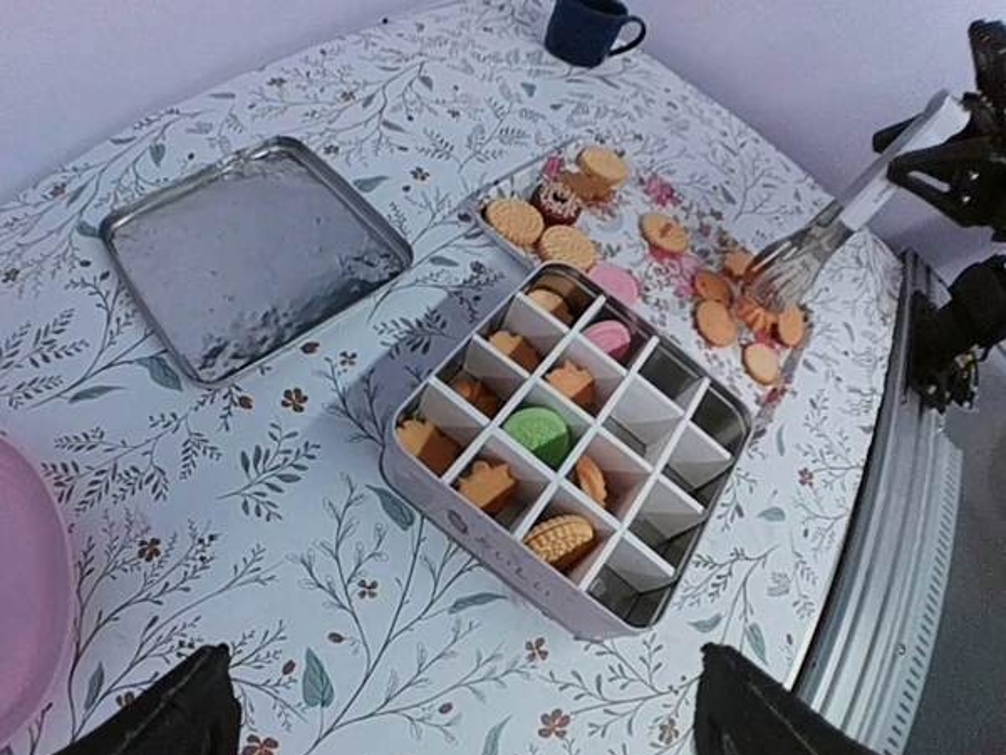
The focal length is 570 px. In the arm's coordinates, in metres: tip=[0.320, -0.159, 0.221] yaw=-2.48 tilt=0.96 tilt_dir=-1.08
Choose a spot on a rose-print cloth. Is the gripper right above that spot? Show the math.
Rose-print cloth: at (232, 515)
Going straight down, the gripper lands at: (374, 678)
Offset right in the image ≈ -0.087 m
Offset up in the image ≈ 0.085 m
Image right, in the arm's axes = (cos(yaw), sin(yaw)) = (cos(-2.48), sin(-2.48)) = (-0.789, -0.614)
Image up, in the arm's axes = (-sin(yaw), cos(yaw)) = (0.614, -0.789)
Move = offset right · image right + offset up · image up = -0.087 · (-0.789, -0.614) + 0.085 · (0.614, -0.789) = (0.121, -0.014) m
Goal = tip + move = (0.320, -0.159) + (0.121, -0.014) = (0.441, -0.173) m
Length of the move = √(0.121² + (-0.014)²) = 0.122 m
Lined up (within 0.02 m)? 0.122 ≥ 0.02, so no
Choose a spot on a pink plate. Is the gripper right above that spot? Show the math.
Pink plate: at (2, 557)
Going straight down, the gripper lands at: (374, 678)
Offset right in the image ≈ -0.228 m
Offset up in the image ≈ 0.037 m
Image right, in the arm's axes = (cos(yaw), sin(yaw)) = (cos(-2.48), sin(-2.48)) = (-0.789, -0.614)
Image up, in the arm's axes = (-sin(yaw), cos(yaw)) = (0.614, -0.789)
Move = offset right · image right + offset up · image up = -0.228 · (-0.789, -0.614) + 0.037 · (0.614, -0.789) = (0.203, 0.111) m
Goal = tip + move = (0.320, -0.159) + (0.203, 0.111) = (0.523, -0.048) m
Length of the move = √(0.203² + 0.111²) = 0.231 m
Lined up (within 0.02 m)? 0.231 ≥ 0.02, so no
